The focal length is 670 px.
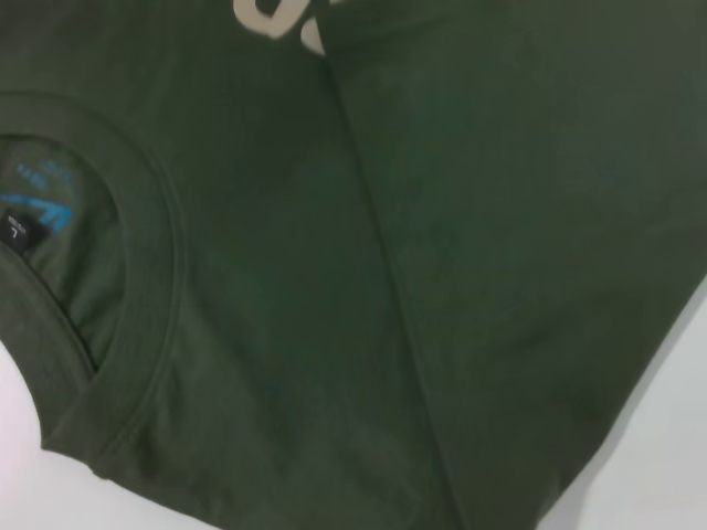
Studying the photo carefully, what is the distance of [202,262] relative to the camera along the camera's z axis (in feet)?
0.908

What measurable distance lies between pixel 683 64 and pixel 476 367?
0.143 metres

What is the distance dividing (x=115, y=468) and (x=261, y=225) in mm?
111

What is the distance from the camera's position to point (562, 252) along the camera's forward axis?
254 millimetres

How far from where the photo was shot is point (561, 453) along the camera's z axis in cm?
24.1

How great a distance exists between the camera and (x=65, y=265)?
0.938 ft

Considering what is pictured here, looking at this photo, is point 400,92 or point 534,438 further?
point 400,92

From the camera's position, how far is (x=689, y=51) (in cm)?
26.3

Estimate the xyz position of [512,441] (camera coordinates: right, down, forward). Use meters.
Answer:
(0.055, 0.063, 0.243)

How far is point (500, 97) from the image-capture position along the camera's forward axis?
27.1 cm

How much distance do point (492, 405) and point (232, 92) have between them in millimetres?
170

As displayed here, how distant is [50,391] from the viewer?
0.906 feet

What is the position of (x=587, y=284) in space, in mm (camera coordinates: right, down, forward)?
(84, 6, 250)

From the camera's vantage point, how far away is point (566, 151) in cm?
26.2

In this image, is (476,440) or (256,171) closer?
(476,440)

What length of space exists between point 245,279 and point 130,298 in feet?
0.162

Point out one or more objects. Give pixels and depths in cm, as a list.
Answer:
- collar [134,320]: 27.6 cm
